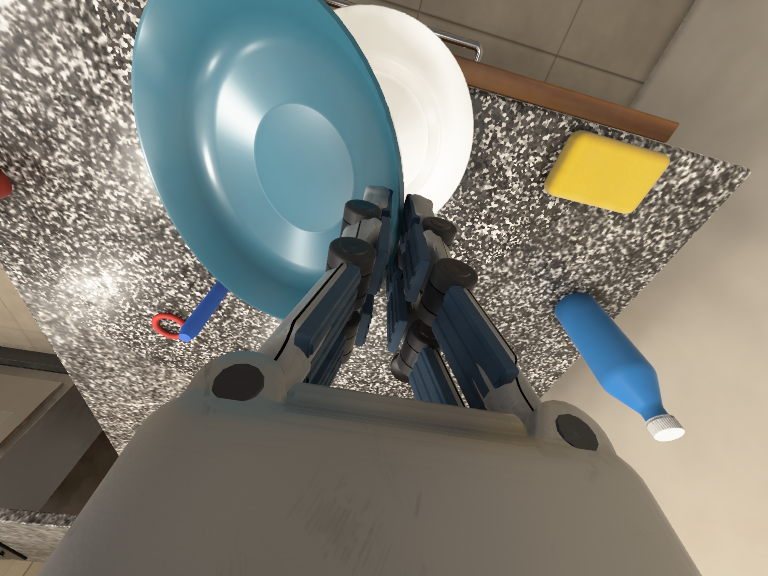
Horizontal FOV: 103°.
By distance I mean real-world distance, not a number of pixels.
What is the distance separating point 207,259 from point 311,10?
0.167 meters

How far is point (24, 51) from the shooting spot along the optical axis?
13.64 inches

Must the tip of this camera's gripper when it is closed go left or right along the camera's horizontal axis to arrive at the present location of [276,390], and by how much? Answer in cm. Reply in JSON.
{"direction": "left", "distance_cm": 2.0}

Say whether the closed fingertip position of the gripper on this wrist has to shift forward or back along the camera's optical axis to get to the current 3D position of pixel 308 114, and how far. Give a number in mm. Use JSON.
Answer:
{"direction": "forward", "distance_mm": 32}

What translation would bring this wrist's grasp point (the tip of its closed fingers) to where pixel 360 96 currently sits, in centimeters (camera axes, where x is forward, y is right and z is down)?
(0.6, -1.4, -7.9)

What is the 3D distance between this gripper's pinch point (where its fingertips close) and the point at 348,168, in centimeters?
7.0

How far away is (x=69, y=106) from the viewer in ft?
1.242

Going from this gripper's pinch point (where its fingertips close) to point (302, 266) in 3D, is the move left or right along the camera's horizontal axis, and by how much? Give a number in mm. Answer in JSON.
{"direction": "left", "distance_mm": 63}

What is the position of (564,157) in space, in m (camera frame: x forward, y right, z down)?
(0.383, 0.227, -0.164)

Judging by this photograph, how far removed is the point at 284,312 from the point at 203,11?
0.166m

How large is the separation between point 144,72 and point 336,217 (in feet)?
0.419

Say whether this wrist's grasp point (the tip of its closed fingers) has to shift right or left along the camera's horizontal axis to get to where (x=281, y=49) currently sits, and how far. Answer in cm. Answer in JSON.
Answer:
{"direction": "left", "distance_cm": 5.6}

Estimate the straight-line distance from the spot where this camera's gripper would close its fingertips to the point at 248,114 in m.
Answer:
0.136

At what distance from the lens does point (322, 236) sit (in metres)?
0.216

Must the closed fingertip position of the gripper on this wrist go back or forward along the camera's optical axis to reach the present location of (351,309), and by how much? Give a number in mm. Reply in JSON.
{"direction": "back", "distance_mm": 55}

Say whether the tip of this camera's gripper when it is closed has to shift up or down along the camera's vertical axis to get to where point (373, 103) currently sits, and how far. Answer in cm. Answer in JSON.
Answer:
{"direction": "up", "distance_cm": 7.3}

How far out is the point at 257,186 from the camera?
0.724 ft

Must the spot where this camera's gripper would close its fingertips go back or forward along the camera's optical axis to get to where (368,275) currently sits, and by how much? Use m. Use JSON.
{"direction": "back", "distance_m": 0.053}

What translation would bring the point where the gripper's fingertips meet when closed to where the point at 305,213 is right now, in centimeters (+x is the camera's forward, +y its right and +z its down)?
(6.7, -5.8, -3.4)

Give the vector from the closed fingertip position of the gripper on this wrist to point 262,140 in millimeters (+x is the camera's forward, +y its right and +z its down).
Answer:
(54, -83, -80)
